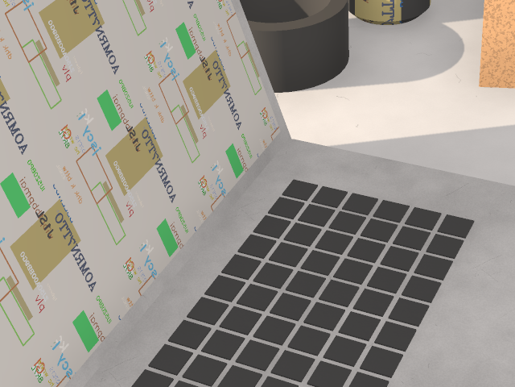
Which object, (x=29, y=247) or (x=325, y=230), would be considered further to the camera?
(x=325, y=230)

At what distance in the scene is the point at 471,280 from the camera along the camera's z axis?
1.831 ft

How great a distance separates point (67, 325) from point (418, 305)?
0.175 metres

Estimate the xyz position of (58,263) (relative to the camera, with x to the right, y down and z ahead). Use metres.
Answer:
(-0.093, 0.033, 0.503)

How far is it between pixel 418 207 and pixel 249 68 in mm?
132

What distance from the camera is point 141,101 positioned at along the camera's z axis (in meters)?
0.559

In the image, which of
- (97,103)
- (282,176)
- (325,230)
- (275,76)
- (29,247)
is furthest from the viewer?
(275,76)

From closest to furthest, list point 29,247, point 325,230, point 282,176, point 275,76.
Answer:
point 29,247
point 325,230
point 282,176
point 275,76

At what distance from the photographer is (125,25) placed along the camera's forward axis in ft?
1.809

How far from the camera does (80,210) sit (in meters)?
0.517

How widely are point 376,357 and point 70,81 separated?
19.8 cm

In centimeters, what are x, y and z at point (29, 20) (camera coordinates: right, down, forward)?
(-10.5, -8.0, 49.5)

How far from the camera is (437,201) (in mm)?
616

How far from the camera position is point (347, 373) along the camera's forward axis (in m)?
0.508

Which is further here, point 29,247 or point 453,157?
point 453,157

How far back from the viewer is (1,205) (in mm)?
475

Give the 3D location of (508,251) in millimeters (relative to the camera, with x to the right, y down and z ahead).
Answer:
(134, 31, 575)

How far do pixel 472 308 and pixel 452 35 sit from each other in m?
0.316

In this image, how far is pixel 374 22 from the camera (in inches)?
32.25

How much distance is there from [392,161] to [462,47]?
6.89 inches

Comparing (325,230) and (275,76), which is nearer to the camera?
(325,230)

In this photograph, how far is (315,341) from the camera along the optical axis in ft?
1.730

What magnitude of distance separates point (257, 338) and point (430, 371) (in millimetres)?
87
